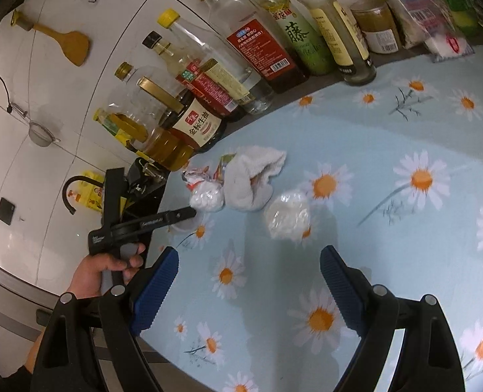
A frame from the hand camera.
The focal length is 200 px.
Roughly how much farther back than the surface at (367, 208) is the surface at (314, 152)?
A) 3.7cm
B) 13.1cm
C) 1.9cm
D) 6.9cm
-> D
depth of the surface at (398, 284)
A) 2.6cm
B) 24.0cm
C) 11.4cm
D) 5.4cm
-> C
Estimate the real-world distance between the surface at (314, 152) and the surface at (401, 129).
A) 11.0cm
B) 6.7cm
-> A
